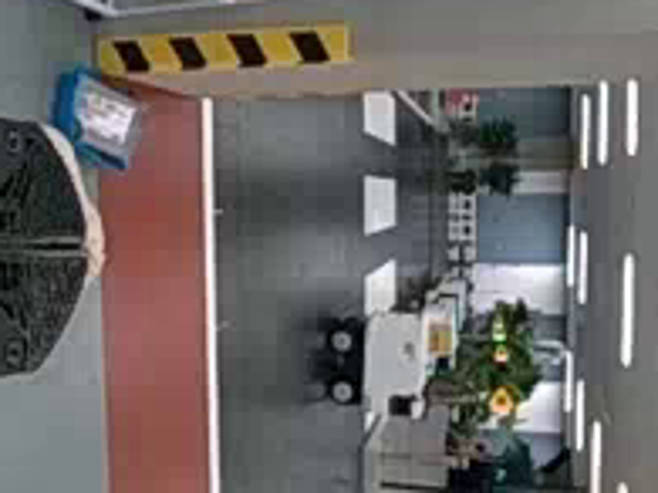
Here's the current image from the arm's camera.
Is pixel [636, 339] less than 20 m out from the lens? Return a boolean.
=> true
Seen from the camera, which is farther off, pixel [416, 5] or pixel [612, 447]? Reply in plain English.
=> Pixel [612, 447] is the more distant one.
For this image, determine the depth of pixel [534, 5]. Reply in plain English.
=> 1.93 m.
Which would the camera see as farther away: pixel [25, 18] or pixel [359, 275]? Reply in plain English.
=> Pixel [359, 275] is deeper.
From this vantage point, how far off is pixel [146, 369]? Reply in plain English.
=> It's roughly 2.62 m from the lens.
